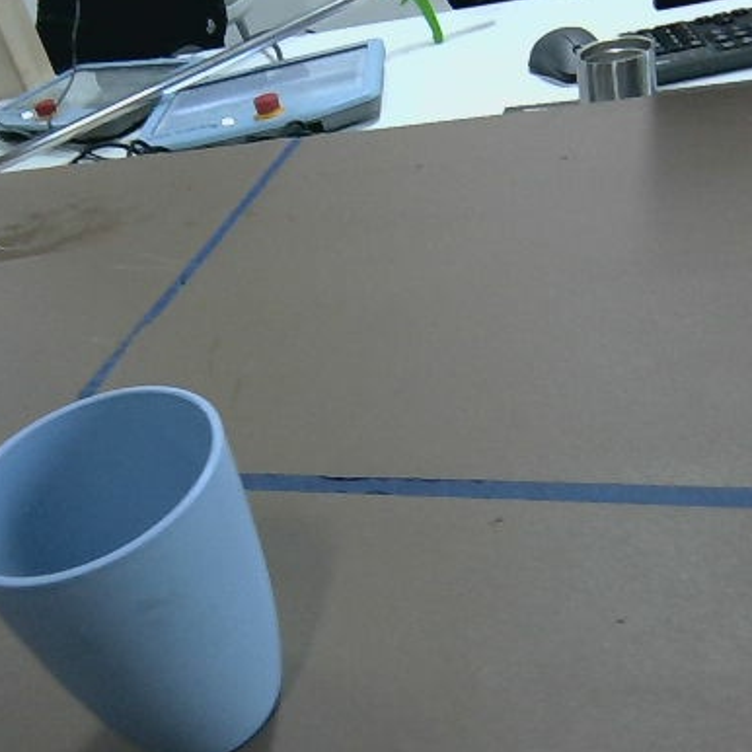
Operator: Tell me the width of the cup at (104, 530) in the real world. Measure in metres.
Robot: 0.070 m, roughly.
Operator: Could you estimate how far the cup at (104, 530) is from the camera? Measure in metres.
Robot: Roughly 0.295 m.
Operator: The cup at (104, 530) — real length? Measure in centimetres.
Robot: Roughly 11.7 cm at its longest.
